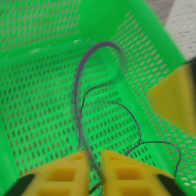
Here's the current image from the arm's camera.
> Compute the depth of the spot at (179, 135) in camera coordinates. [centimeters]
About 20.4 centimeters
> Using depth, how far is the spot at (190, 134) from the spot at (28, 47) (centimeters)?
About 24.0 centimeters
> Report the depth value at the spot at (159, 123). [centimeters]
About 22.5 centimeters
> I'd like to know which is nearer the camera: the spot at (28, 16) or the spot at (28, 47).
The spot at (28, 16)
> The spot at (1, 23) is how far from the camera (centimeters)?
About 19.6 centimeters
> Please tell me the depth of the spot at (115, 178) as seen from the camera. [centimeters]
About 6.1 centimeters
> What's the z-distance of the spot at (190, 134) from the camera (centimeters)?
About 7.7 centimeters
